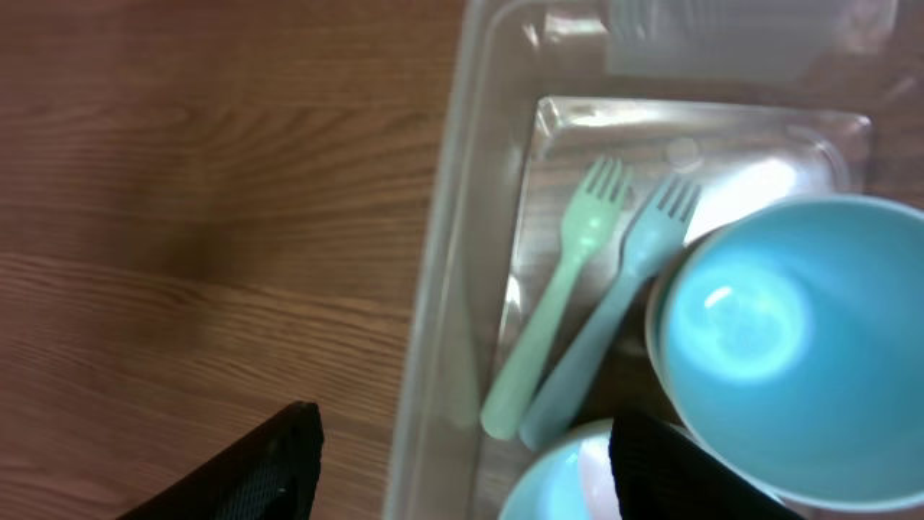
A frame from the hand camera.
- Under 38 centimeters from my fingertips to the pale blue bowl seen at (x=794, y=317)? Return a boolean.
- true
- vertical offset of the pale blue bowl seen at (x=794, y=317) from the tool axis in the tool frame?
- 2.2 centimeters down
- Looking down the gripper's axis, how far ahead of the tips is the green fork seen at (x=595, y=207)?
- around 16.7 centimeters
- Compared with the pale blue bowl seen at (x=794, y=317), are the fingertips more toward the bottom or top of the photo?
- bottom
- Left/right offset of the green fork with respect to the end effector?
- 7.2 centimeters right
